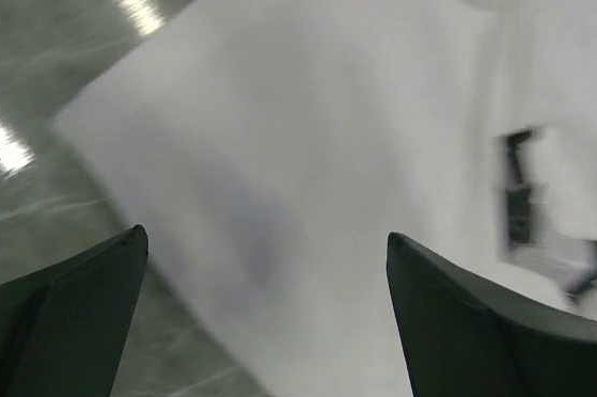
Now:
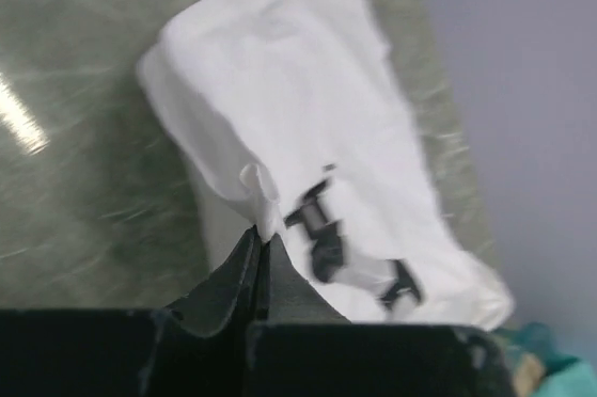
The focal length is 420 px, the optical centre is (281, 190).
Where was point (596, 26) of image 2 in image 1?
out of view
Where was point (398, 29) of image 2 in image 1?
out of view
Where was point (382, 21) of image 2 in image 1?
out of view
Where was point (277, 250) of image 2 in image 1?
on the gripper
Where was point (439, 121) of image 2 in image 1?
out of view
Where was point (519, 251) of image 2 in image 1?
out of view
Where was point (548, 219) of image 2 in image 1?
out of view
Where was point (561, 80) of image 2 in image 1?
out of view
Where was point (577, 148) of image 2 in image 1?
out of view
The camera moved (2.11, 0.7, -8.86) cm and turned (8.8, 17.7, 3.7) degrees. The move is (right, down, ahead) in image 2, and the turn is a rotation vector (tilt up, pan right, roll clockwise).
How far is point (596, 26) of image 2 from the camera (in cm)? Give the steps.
Same point in image 1: out of view, so can't triangulate
Estimated depth ≈ 41.5 cm
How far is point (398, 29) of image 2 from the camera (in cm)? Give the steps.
Same point in image 1: out of view, so can't triangulate
Estimated depth ≈ 48.5 cm
